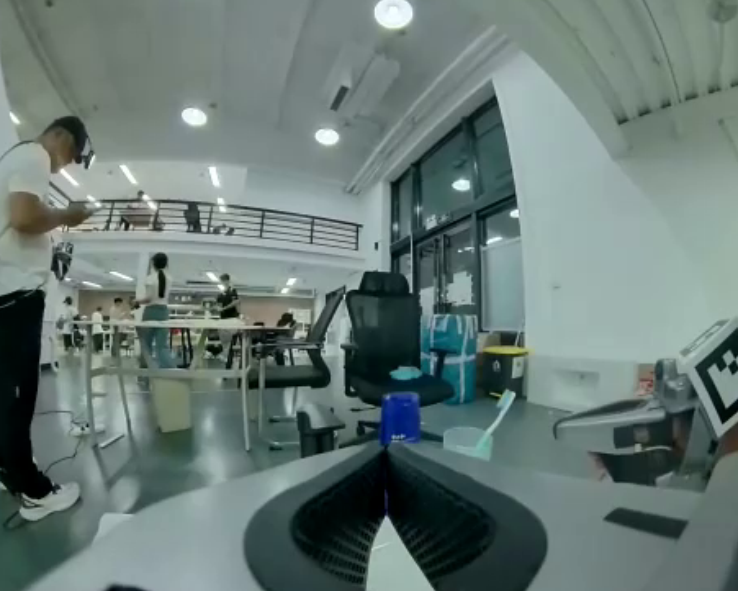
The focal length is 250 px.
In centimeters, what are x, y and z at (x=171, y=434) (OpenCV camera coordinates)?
(-128.8, 85.6, 119.5)

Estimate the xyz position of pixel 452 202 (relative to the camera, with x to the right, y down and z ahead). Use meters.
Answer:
(1.425, -1.638, 4.068)

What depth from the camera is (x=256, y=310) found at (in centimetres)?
719.7

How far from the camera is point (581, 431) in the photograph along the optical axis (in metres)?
0.138

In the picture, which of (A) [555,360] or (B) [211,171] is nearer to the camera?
(A) [555,360]

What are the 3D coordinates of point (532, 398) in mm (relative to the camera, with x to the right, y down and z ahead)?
(1673, 1024, 2088)

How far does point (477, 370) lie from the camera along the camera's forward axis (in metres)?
2.467

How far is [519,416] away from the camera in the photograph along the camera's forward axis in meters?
1.718

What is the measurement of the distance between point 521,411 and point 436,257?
2955 millimetres

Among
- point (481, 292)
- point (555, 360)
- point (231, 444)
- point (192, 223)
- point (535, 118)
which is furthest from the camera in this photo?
point (192, 223)

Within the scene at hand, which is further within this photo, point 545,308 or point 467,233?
point 467,233

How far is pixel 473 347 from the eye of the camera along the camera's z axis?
222.1 centimetres

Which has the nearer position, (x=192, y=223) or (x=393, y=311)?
(x=393, y=311)

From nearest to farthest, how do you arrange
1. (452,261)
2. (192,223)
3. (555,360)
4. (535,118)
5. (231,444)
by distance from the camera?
1. (231,444)
2. (555,360)
3. (535,118)
4. (452,261)
5. (192,223)

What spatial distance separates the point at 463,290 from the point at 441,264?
0.719m

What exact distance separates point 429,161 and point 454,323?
3.969 meters

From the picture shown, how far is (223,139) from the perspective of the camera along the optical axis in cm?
482.8

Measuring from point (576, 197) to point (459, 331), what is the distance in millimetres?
1817

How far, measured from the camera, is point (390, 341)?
1.547m

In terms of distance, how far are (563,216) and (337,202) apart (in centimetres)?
540.8

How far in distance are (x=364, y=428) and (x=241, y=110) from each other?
6.184 meters

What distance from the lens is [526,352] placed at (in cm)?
221.2

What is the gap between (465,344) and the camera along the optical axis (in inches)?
85.53
